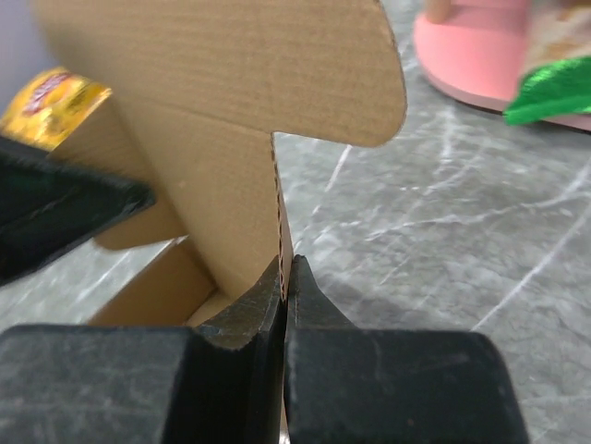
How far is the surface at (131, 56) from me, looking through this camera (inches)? Roughly 5.2 inches from the viewpoint.
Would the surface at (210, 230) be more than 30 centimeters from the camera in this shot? No
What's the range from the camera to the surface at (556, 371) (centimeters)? That's 25.7 centimeters.
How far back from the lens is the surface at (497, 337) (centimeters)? That's 27.5 centimeters.
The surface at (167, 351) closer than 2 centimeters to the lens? No
